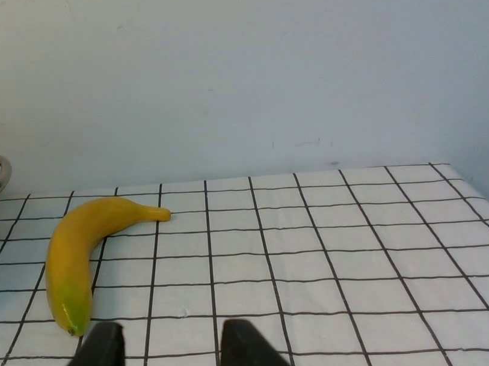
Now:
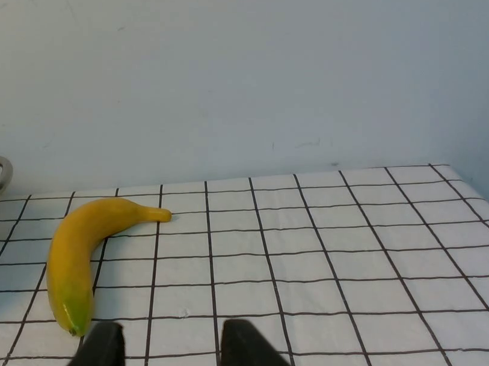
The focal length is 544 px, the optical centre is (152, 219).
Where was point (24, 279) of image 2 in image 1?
[23, 278]
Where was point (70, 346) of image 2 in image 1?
[69, 346]
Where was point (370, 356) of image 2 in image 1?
[370, 355]
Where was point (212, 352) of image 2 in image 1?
[211, 352]
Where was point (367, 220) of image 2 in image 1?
[367, 220]
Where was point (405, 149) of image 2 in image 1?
[405, 149]
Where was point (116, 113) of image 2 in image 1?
[116, 112]
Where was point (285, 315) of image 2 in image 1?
[285, 314]
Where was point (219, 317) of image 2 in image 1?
[218, 317]
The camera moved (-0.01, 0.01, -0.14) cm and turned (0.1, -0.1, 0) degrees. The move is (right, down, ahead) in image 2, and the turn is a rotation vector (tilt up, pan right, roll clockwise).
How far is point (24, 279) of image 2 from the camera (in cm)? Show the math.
Match in image 1: (23, 278)
Lens distortion: small
Corrected for the turn = (23, 278) rotated by (-0.1, 0.1, 0) degrees = (24, 279)
Parallax in x = 24 - 24 = 0 px, too small to triangulate
Depth ≈ 43.1 cm
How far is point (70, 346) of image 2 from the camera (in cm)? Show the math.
Match in image 1: (69, 346)
Lens distortion: small
Corrected for the turn = (69, 346) rotated by (-0.1, 0.1, 0) degrees = (70, 347)
Parallax in y = 347 - 346 = 1 px, too small to triangulate
Depth ≈ 35.5 cm
